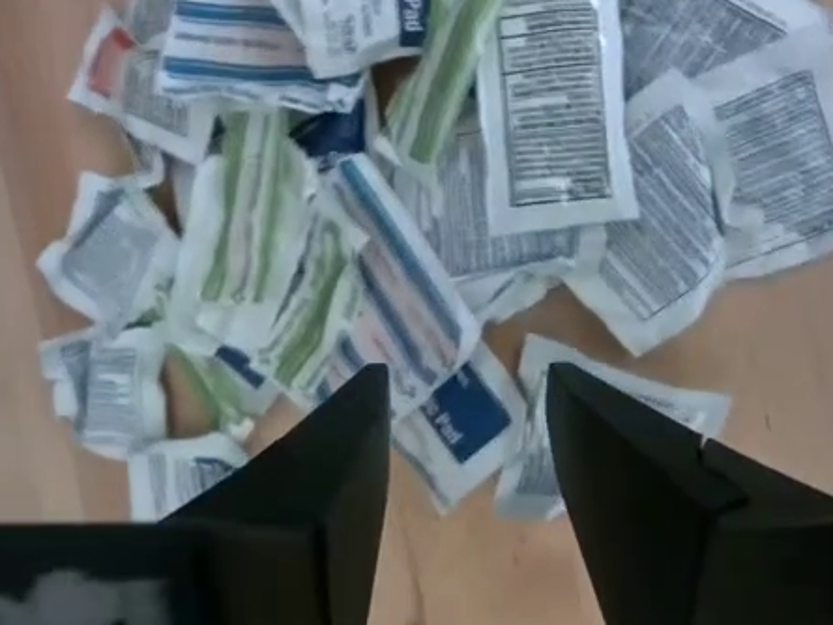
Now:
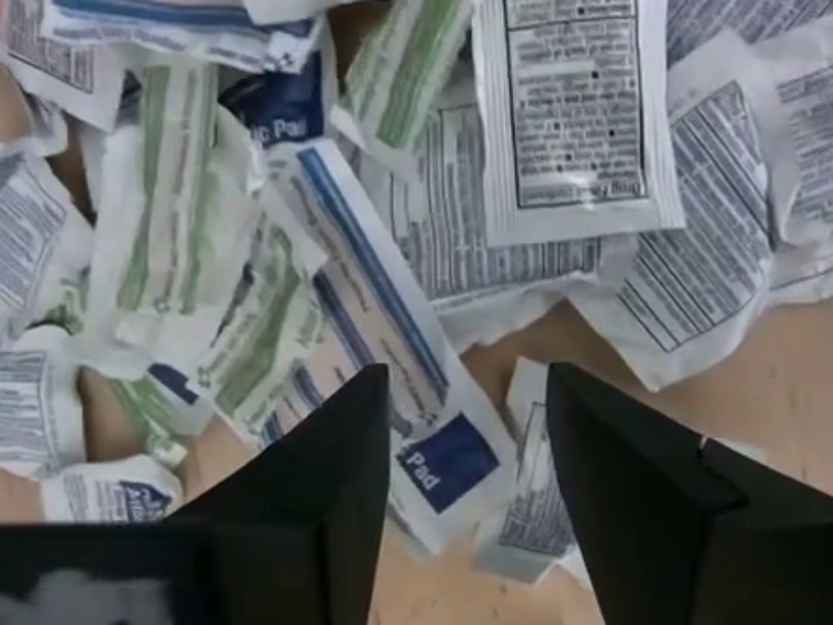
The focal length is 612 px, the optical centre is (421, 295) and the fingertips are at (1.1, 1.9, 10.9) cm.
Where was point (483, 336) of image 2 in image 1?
[496, 313]
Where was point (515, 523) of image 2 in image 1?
[530, 475]
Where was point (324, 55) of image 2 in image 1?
[368, 101]
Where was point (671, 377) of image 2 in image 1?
[649, 342]
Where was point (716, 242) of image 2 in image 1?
[675, 228]
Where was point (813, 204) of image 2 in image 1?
[752, 198]
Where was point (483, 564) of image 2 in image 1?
[505, 511]
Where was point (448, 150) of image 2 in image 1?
[462, 164]
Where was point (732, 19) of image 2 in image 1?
[678, 60]
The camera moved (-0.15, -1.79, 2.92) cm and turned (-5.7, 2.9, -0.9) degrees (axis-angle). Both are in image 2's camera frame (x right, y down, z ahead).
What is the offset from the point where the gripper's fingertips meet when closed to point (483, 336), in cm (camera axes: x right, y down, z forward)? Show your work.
Same point in image 1: (496, 313)
Lens distortion: small
Corrected for the turn = (496, 313) rotated by (5.7, -2.9, 0.9) degrees = (465, 253)
Parallax in y = 253 − 336 = -83 px
Pixels from centre = 253 − 295 = -42 px
Depth = (focal length × move down − pixels from centre × move ahead) ÷ parallax = (612 × (-1.79) − (-42) × 2.92) ÷ (-83) = (-1095.48 − (-122.64)) ÷ (-83) = -972.84 ÷ (-83) = 11.7 cm
Right of the camera = (x − centre x) × depth ÷ focal length = (483 − 421) × 11.7 ÷ 612 = 1.2 cm
Down from the camera = (y − centre y) × depth ÷ focal length = (336 − 295) × 11.7 ÷ 612 = 0.8 cm
Offset = (right, down, depth) − fingertips = (1.2, 0.8, 11.7) − (1.1, 1.9, 10.9) = (0.1, -1.1, 0.8) cm
Would the fingertips close on that exact spot? maybe
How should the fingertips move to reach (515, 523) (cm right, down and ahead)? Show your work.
Same point in image 1: (530, 475)
Lens distortion: small
Corrected for the turn = (530, 475) rotated by (5.7, -2.9, 0.9) degrees = (494, 411)
Parallax in y = 411 − 523 = -112 px
Pixels from centre = 411 − 295 = 116 px
Depth = (focal length × move down − pixels from centre × move ahead) ÷ parallax = (612 × (-1.79) − 116 × 2.92) ÷ (-112) = (-1095.48 − 338.72) ÷ (-112) = -1434.2 ÷ (-112) = 12.8 cm
Right of the camera = (x − centre x) × depth ÷ focal length = (515 − 421) × 12.8 ÷ 612 = 2.0 cm
Down from the camera = (y − centre y) × depth ÷ focal length = (523 − 295) × 12.8 ÷ 612 = 4.8 cm
Offset = (right, down, depth) − fingertips = (2.0, 4.8, 12.8) − (1.1, 1.9, 10.9) = (0.9, 2.9, 1.9) cm
Would the fingertips close on that exact spot? no
